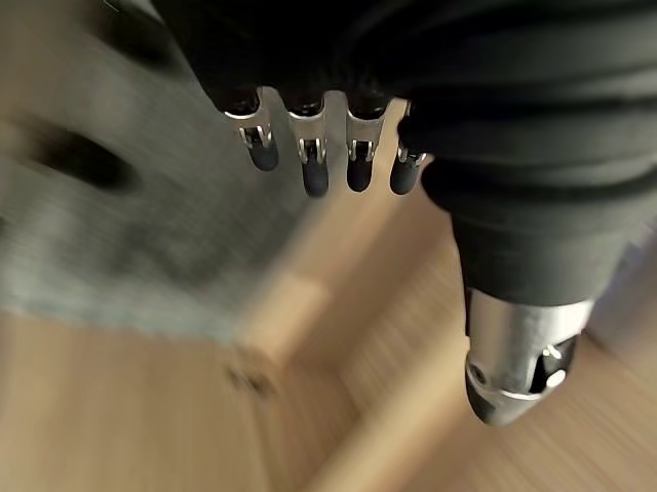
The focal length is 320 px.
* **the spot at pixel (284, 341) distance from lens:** 76.3 cm
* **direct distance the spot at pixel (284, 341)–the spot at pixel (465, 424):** 43.5 cm
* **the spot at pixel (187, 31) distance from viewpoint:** 6.9 cm
